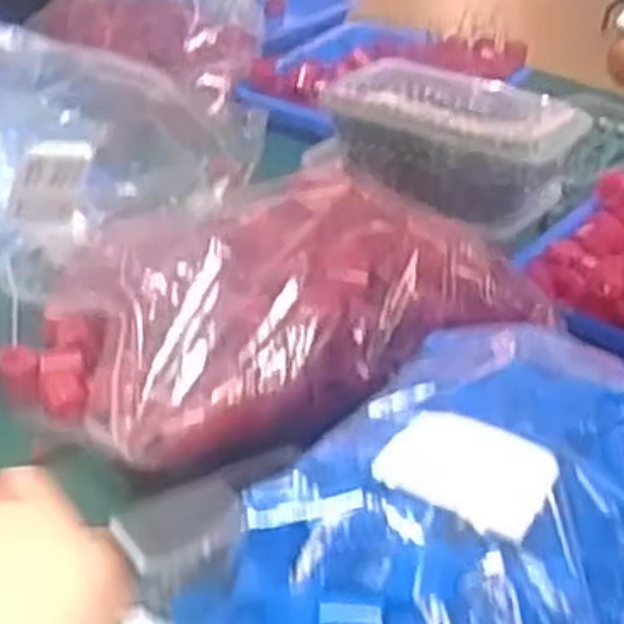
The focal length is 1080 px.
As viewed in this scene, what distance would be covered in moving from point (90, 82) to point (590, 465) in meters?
0.50

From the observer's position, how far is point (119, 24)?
117.5 cm

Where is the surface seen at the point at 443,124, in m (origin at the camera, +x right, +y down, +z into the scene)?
(0.111, -0.159, 0.916)

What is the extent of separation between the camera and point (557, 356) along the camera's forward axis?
0.62m

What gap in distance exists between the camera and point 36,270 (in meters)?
0.83

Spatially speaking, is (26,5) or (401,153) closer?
(401,153)

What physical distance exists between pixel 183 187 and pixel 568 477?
54.6 centimetres

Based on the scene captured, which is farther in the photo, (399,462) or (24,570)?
(399,462)

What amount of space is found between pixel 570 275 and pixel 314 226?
0.21 meters

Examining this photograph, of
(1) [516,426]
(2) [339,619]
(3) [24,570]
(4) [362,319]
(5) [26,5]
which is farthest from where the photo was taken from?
(5) [26,5]

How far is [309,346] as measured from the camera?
0.71 metres

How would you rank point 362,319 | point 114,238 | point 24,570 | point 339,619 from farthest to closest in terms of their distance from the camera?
point 114,238, point 362,319, point 339,619, point 24,570

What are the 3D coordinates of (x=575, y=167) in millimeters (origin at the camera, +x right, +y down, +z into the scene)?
(265, -146, 1086)

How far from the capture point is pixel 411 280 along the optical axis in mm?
735

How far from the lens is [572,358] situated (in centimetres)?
62.4

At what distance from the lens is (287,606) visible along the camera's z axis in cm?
51.2

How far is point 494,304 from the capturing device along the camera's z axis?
2.460 ft

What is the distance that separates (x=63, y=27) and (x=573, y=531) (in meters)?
0.88

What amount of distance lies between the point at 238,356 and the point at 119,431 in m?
0.09

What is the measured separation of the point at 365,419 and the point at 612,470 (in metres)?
0.14

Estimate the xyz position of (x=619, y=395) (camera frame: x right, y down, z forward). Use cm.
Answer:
(16.9, 4.6, 59.7)

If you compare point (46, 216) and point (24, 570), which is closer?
point (24, 570)

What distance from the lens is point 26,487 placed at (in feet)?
1.46
